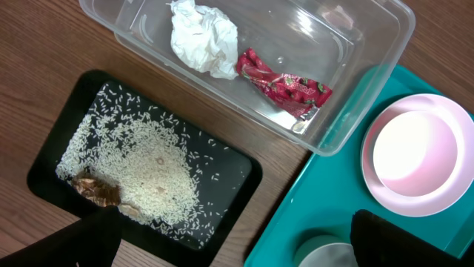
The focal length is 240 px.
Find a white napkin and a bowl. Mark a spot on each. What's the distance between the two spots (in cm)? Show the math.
White napkin: pixel (204, 30), depth ≈ 30.6 cm
Bowl: pixel (415, 147), depth ≈ 36.4 cm
Gap in the image plane ≈ 35.0 cm
Depth gap = 36.4 − 30.6 = 5.8 cm
Distance = √(gap in the image plane² + depth gap²) = √(35.0² + 5.8²) = 35.5 cm
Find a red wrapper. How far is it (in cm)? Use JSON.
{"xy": [297, 93], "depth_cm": 30.7}
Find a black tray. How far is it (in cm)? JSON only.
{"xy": [229, 193], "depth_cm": 36.5}
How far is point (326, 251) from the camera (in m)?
0.375
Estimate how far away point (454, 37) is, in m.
0.368
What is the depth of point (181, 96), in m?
0.348
